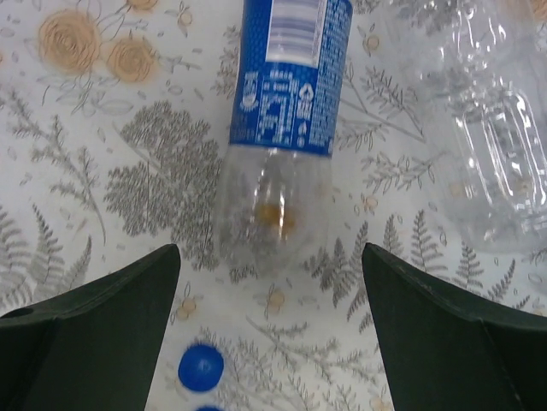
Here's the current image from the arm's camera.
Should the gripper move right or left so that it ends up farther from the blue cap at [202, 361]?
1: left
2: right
2: right
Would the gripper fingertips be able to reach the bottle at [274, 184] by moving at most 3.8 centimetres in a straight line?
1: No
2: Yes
1: No
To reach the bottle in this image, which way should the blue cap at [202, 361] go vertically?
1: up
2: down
1: up
